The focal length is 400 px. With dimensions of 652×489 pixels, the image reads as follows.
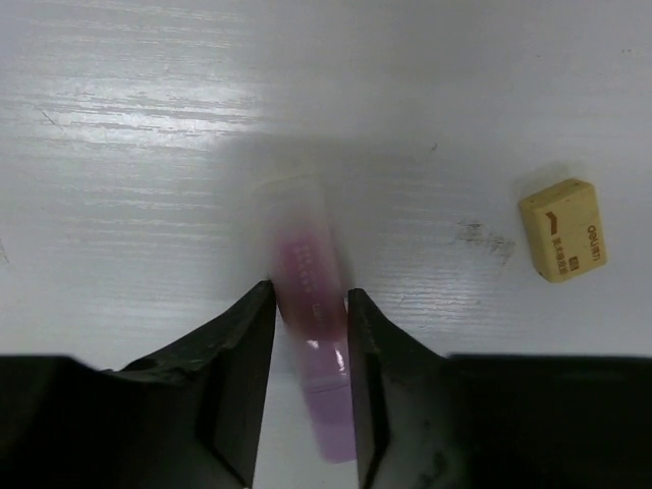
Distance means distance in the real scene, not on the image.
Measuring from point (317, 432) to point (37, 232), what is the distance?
0.13 metres

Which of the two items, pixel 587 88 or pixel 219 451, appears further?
pixel 587 88

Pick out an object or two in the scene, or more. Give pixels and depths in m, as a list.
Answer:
- pale pink marker [310,336]: 0.151 m
- tan eraser [562,229]: 0.139 m

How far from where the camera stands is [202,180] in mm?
135

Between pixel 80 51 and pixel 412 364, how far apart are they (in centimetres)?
12.8

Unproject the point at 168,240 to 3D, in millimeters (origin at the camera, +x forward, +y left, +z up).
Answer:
(141, 56, 3)

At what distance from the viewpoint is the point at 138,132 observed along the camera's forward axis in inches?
5.03

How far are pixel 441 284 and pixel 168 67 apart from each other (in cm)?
12.2

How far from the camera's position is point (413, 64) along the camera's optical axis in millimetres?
127

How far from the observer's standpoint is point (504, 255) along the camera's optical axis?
0.15 meters

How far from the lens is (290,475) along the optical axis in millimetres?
188

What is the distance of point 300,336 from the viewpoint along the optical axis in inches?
5.97

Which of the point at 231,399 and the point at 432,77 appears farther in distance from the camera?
the point at 432,77

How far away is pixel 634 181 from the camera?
5.78 inches

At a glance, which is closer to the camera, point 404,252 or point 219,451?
point 219,451

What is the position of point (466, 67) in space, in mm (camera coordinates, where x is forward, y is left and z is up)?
(128, -45, 58)

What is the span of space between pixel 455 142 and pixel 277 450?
0.15 m

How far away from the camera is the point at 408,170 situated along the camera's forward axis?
0.456 feet
